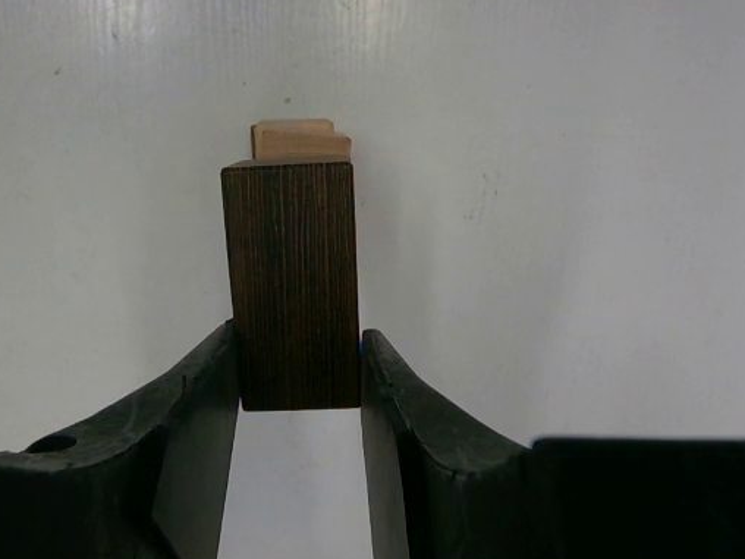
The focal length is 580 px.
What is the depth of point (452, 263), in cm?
31.5
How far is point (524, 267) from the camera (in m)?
0.317
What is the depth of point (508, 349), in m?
0.331
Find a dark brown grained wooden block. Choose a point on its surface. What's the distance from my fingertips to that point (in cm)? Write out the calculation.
Where the fingertips would meet: pixel (300, 339), depth ≈ 14.9 cm
Dark brown grained wooden block: pixel (288, 210), depth ≈ 13.0 cm
Ahead = object depth − fingertip depth = 13.0 − 14.9 = -1.9 cm
Right of the fingertips ≈ -0.2 cm
Down from the fingertips ≈ -3.1 cm
Distance = √(ahead² + right² + down²) = √((-1.9)² + (-0.2)² + (-3.1)²) = 3.6 cm
